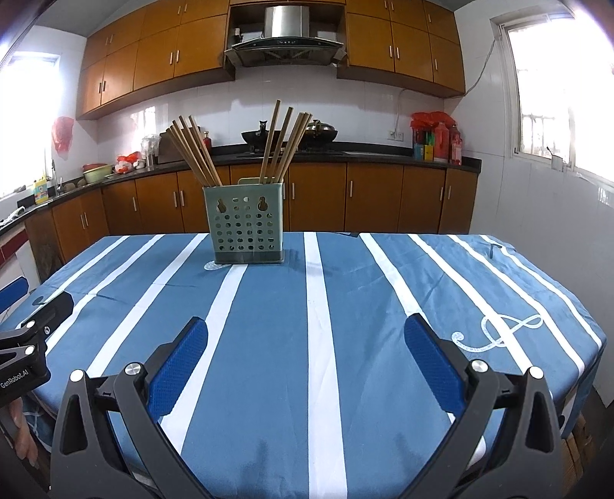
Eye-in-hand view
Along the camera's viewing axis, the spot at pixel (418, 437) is 13.7 cm out.
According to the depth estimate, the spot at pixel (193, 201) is 146.5 cm from the camera.
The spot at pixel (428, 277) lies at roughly 37.7 cm from the camera.
